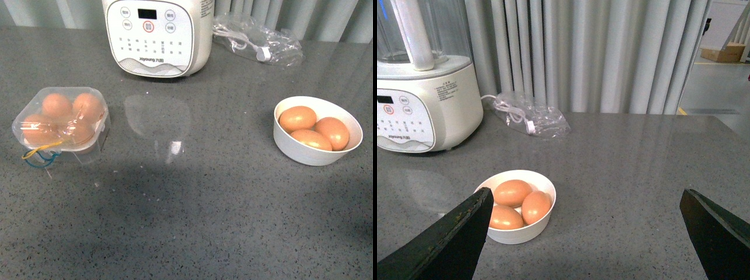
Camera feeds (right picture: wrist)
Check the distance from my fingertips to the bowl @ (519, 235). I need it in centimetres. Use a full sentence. The bowl @ (519, 235) sits 22.7 cm from the gripper's fingertips.
